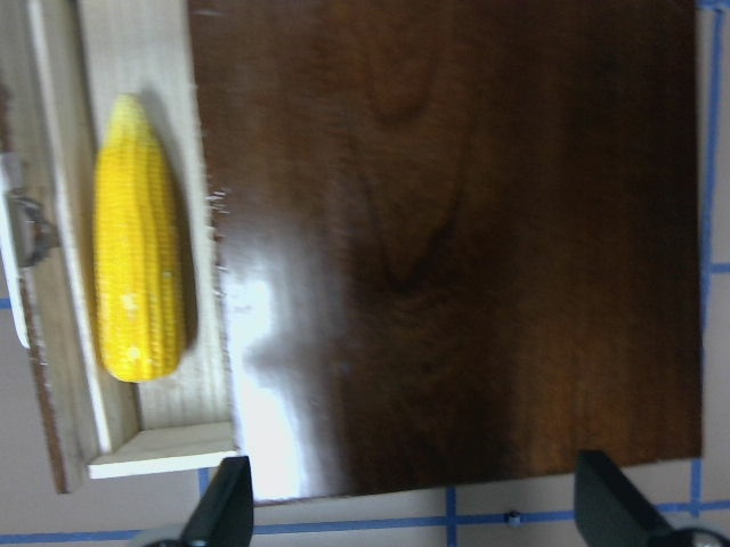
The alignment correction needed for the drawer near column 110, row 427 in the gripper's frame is 20.8cm left and 8.4cm down.
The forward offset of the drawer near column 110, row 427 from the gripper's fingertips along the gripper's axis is 22.8cm.
